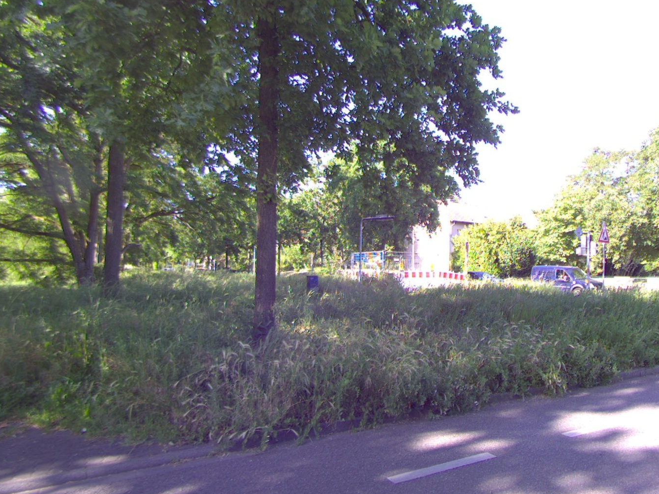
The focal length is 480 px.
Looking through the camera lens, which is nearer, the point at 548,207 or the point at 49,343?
the point at 49,343

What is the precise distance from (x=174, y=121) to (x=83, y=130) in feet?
2.84

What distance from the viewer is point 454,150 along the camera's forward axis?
6.96 m

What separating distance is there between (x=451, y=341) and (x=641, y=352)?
309cm

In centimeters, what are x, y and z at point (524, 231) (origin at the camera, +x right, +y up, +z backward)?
(2093, 158, -4995)

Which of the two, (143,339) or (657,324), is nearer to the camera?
(143,339)

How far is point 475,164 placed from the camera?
696cm

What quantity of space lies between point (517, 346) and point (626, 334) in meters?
1.81

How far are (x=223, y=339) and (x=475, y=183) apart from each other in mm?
4116

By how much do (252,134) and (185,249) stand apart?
3057 inches

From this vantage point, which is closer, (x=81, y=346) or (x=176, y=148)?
(x=81, y=346)

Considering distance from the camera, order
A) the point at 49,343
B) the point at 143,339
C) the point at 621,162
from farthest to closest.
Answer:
the point at 621,162
the point at 49,343
the point at 143,339

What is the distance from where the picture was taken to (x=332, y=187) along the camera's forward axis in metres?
42.4

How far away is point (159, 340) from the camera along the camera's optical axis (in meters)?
6.21

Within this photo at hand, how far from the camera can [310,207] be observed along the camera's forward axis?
4171 centimetres

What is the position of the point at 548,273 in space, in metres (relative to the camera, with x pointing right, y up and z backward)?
(12.60, -1.48, -26.50)

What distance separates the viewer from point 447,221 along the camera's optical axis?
58024mm

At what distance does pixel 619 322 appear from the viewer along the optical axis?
6911mm

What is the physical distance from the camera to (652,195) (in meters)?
30.1

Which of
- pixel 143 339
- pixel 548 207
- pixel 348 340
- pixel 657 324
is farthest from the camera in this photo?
pixel 548 207

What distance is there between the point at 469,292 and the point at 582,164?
53545 millimetres

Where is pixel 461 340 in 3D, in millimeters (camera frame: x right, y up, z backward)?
(1689, -1148, -5995)

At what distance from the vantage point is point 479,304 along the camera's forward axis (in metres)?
8.74
